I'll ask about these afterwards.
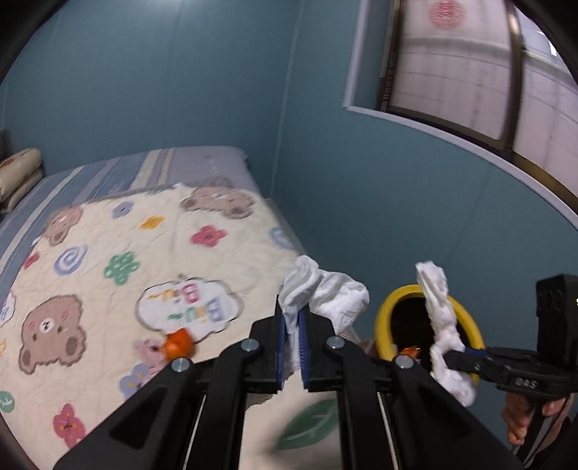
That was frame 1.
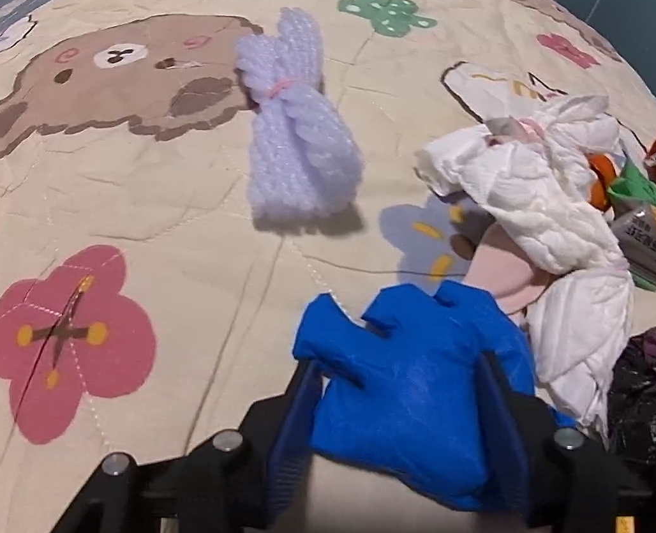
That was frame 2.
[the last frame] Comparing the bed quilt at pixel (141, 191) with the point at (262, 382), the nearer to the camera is the point at (262, 382).
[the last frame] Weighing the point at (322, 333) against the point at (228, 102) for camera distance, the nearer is the point at (322, 333).
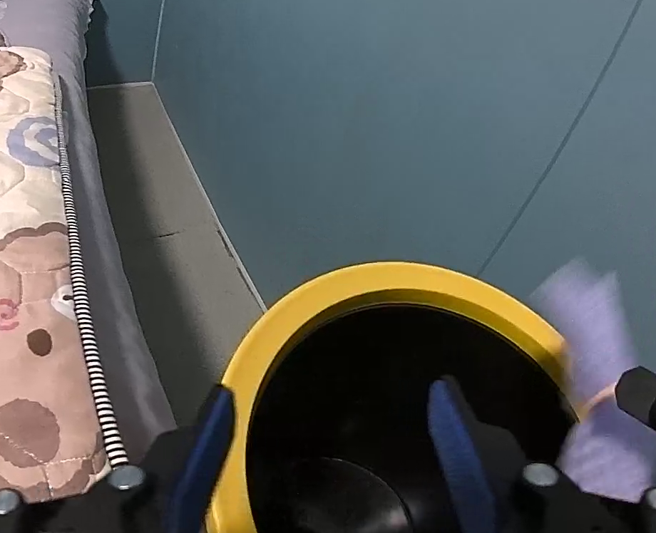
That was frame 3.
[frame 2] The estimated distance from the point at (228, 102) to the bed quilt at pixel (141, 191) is 8.1 centimeters.
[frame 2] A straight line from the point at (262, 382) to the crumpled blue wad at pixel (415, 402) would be 5.1 centimeters long.
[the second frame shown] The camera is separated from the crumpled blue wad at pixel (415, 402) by 10.3 centimeters.
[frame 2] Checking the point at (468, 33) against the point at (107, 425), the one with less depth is the point at (107, 425).
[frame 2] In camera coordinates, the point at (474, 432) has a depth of 9.8 centimeters.
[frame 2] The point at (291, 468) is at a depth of 8.5 centimeters.
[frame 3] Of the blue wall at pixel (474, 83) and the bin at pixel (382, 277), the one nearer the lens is the bin.
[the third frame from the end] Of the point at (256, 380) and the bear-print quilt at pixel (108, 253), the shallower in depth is the point at (256, 380).
